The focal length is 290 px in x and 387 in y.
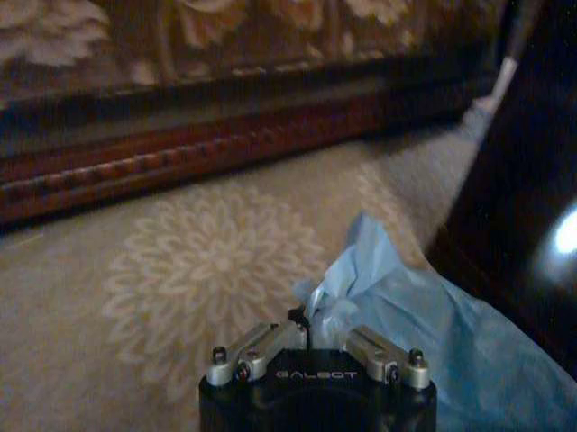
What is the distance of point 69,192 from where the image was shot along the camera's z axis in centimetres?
54.6

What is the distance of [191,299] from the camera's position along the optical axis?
0.564m

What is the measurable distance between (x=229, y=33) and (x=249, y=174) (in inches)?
14.62

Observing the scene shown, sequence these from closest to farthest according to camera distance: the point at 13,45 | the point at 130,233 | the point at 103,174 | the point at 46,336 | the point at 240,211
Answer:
1. the point at 13,45
2. the point at 46,336
3. the point at 103,174
4. the point at 130,233
5. the point at 240,211

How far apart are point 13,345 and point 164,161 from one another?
1.104ft

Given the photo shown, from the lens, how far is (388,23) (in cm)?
65.2

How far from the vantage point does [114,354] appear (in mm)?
483

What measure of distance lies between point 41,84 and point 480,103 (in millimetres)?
1607

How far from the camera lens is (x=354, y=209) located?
78.6 cm

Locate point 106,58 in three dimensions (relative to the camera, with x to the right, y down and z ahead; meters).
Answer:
(-0.266, -0.173, 0.416)

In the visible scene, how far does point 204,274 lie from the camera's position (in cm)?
60.3

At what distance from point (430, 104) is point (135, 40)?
931 mm

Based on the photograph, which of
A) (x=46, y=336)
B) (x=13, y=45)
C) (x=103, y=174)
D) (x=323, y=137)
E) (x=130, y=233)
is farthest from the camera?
(x=323, y=137)

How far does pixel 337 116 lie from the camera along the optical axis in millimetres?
818

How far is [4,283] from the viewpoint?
53.5 centimetres

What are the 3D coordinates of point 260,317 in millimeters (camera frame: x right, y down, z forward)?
(-63, 139, 561)

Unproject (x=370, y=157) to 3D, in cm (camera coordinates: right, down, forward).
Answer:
(25.4, -15.4, 96.8)

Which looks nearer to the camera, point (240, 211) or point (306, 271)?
point (306, 271)

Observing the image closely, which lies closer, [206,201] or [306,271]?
[306,271]

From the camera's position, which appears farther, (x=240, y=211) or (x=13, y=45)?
(x=240, y=211)

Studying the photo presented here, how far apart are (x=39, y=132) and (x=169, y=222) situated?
262 mm

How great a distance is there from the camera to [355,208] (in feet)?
2.594

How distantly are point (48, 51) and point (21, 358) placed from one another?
35.6 centimetres
